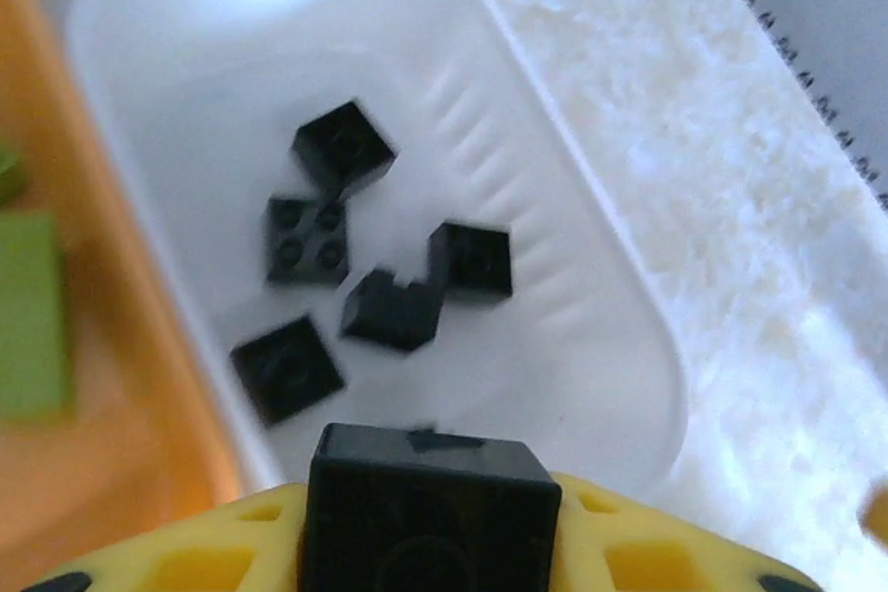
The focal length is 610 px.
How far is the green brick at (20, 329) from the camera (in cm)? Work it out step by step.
Physical span ≈ 6.5 cm
Endpoints: (12, 213), (27, 418)
Apparent span = √((27 − 12)² + (418 − 213)²) = 206 px
Distance from the camera = focal length × physical span ÷ apparent span = 610 × 6.5 ÷ 206 = 19.2 cm
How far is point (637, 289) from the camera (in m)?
0.24
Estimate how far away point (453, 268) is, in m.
0.25
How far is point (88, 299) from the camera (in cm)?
21.7
